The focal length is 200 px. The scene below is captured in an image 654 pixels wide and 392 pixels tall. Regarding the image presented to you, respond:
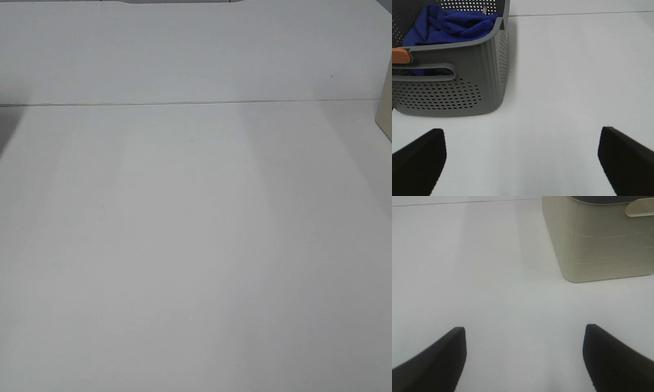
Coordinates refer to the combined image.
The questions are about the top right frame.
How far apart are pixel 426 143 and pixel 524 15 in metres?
0.66

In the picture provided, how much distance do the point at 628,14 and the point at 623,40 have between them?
164 mm

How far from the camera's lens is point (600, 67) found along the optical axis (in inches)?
20.41

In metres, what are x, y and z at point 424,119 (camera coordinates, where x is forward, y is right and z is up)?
(0.419, -0.202, -0.062)

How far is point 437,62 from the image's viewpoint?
299mm

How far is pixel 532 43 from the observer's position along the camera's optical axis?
23.15 inches

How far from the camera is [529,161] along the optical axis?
36.1 centimetres

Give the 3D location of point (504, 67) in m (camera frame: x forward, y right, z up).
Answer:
(0.440, -0.038, 0.046)

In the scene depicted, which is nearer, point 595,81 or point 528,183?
point 528,183

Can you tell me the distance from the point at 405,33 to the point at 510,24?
0.30 meters

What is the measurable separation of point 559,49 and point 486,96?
0.924ft

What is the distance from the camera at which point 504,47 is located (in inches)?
16.29

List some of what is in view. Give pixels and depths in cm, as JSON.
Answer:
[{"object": "grey perforated basket", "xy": [465, 86], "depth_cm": 34.9}, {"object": "royal-blue towel", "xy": [449, 24], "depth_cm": 48.9}]

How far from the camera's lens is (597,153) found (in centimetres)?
36.9

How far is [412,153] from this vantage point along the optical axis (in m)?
0.09

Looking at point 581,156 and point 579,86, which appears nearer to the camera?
point 581,156

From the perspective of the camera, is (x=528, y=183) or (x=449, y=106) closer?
(x=528, y=183)

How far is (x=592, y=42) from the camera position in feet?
1.93
